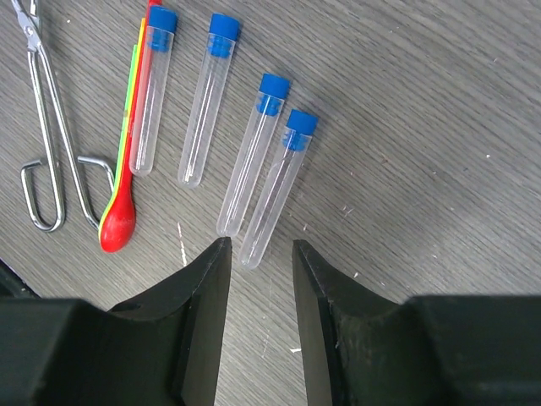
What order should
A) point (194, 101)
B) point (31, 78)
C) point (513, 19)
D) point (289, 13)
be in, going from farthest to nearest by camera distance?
point (31, 78) > point (194, 101) > point (289, 13) > point (513, 19)

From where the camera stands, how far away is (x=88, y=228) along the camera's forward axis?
8.39 inches

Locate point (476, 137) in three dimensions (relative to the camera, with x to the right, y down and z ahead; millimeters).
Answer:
(88, -29, 138)

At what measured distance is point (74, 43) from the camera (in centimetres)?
18.6

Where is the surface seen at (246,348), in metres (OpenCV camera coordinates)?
(-0.012, 0.084, 0.196)

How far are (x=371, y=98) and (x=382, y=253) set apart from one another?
72 millimetres

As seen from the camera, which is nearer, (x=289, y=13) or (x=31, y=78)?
(x=289, y=13)

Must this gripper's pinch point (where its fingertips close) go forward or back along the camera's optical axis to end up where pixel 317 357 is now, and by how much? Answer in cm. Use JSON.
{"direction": "back", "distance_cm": 7.2}

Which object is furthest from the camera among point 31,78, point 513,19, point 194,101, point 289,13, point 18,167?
point 18,167

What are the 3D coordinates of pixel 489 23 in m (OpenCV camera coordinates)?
(0.087, -0.072, 0.128)

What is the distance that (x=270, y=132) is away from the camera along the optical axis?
162mm

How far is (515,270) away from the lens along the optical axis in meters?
0.144

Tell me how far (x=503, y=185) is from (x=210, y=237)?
0.142 m

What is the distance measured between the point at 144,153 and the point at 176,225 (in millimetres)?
44

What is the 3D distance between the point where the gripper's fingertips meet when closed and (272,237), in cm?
2.7

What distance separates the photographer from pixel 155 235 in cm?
19.8

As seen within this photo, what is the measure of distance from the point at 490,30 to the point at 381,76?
1.67 inches

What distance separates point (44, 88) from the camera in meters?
0.197

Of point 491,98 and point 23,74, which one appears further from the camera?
point 23,74

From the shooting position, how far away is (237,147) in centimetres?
17.1

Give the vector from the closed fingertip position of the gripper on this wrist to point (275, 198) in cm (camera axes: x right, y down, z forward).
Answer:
(0.7, -2.2, 2.0)

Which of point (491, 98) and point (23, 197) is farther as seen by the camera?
point (23, 197)

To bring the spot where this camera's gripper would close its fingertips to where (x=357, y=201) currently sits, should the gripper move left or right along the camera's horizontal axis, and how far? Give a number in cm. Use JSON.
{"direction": "right", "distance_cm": 4.6}

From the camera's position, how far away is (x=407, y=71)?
140 millimetres

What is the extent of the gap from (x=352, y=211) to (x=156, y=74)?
0.122 meters

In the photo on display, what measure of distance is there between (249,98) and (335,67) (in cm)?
4.3

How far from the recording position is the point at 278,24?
152 millimetres
